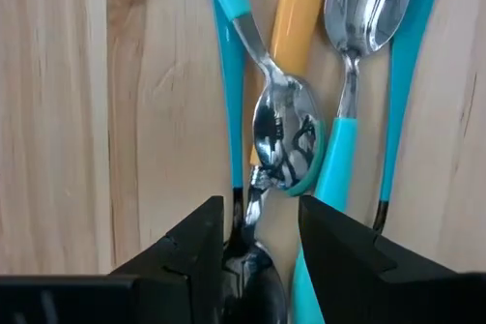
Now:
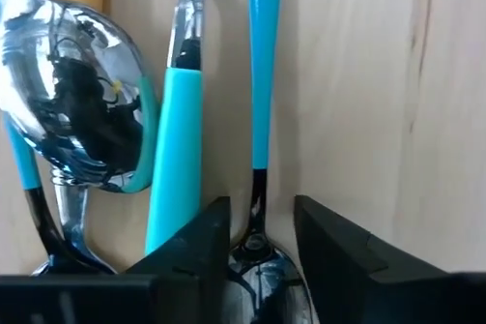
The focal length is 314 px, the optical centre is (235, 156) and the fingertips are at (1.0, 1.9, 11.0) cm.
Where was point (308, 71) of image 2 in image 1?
[408, 125]
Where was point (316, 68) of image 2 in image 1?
[409, 124]
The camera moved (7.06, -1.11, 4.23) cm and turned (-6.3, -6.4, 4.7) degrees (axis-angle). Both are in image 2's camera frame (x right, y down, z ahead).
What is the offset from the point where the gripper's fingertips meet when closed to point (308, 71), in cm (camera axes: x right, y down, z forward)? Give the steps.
Match in image 1: (408, 125)
Lens distortion: small
Corrected for the turn = (408, 125) rotated by (6.3, 6.4, -4.7) degrees = (456, 69)
Parallax in x = 456 - 308 = 148 px
Pixels from centre = 456 - 235 = 221 px
Depth = (focal length * move right - pixels from centre * move ahead) / parallax = (314 * 7.06 - 221 * 4.23) / 148 = (2216.84 - 934.83) / 148 = 1282.01 / 148 = 8.7 cm
Right of the camera = (x - centre x) * depth / focal length = (308 - 235) * 8.7 / 314 = 2.0 cm
Down from the camera = (y - centre y) * depth / focal length = (71 - 156) * 8.7 / 314 = -2.4 cm
Offset = (right, down, depth) - fingertips = (2.0, -2.4, 8.7) - (1.0, 1.9, 11.0) = (1.0, -4.3, -2.3) cm
Between the fingers? no
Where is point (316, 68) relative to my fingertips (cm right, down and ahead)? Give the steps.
Match in image 1: (409, 124)
Lens distortion: small
Corrected for the turn = (409, 124) rotated by (6.3, 6.4, -4.7) degrees = (457, 68)
Parallax in x = 457 - 316 = 141 px
Pixels from centre = 457 - 235 = 222 px
Depth = (focal length * move right - pixels from centre * move ahead) / parallax = (314 * 7.06 - 222 * 4.23) / 141 = (2216.84 - 939.06) / 141 = 1277.78 / 141 = 9.1 cm
Right of the camera = (x - centre x) * depth / focal length = (316 - 235) * 9.1 / 314 = 2.3 cm
Down from the camera = (y - centre y) * depth / focal length = (68 - 156) * 9.1 / 314 = -2.6 cm
Offset = (right, down, depth) - fingertips = (2.3, -2.6, 9.1) - (1.0, 1.9, 11.0) = (1.3, -4.5, -1.9) cm
Between the fingers? no
